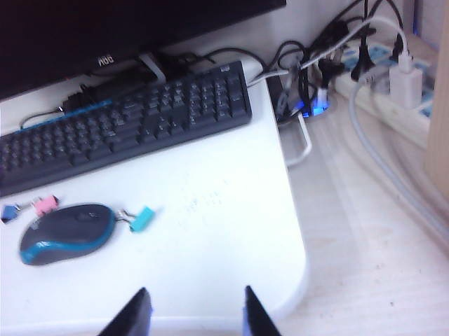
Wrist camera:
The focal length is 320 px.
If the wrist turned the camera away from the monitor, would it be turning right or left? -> Right
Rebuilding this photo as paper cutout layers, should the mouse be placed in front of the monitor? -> Yes
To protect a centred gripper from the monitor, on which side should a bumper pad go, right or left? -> Left
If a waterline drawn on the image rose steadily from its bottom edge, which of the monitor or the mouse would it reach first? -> The mouse
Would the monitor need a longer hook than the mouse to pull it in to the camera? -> Yes
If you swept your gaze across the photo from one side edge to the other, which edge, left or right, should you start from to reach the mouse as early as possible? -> Left
